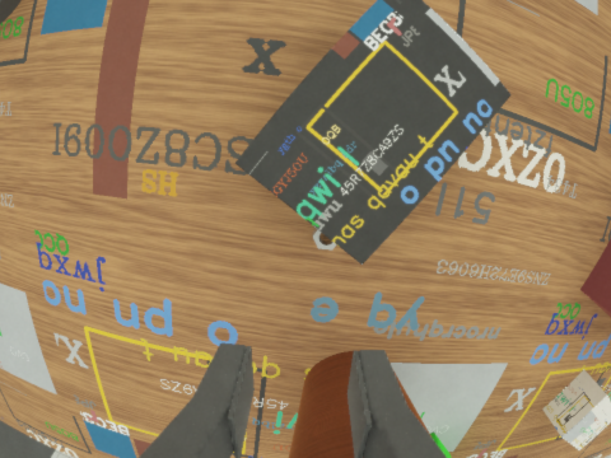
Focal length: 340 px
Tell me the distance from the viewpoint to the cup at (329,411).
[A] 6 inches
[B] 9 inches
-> A
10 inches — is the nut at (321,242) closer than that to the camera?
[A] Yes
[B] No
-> A
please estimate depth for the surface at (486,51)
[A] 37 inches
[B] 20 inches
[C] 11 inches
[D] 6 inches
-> D
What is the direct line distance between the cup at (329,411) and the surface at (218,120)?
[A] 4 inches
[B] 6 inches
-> B
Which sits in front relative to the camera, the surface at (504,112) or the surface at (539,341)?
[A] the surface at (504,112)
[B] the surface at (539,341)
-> A
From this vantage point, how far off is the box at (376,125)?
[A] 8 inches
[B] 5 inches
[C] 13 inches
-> B
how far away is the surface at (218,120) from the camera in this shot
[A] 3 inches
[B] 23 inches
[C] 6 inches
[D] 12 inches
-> C
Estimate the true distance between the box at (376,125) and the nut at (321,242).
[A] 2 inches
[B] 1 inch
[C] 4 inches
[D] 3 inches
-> D
